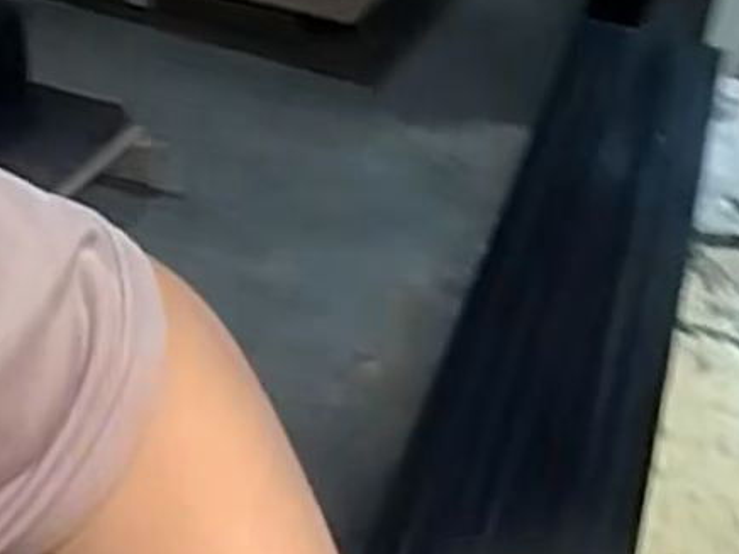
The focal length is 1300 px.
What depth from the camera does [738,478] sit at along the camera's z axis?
774mm

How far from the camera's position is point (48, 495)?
0.307 m

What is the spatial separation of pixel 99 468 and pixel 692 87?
452mm

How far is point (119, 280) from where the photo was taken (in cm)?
32.5

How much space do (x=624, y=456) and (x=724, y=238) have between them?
561 mm

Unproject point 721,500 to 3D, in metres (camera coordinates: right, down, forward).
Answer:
(0.206, 0.131, 0.758)

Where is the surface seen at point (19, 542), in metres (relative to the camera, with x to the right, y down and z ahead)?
(-0.083, 0.063, 0.309)

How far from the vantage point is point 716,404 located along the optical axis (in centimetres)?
82.0

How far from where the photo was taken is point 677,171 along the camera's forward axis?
1.965 feet

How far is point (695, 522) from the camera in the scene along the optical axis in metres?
0.742

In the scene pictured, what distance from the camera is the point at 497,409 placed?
1.611 ft

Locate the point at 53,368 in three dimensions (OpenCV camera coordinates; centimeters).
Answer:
(-7.3, 2.1, 30.0)

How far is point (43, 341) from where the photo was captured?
0.294m

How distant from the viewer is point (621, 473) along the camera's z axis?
0.468 m
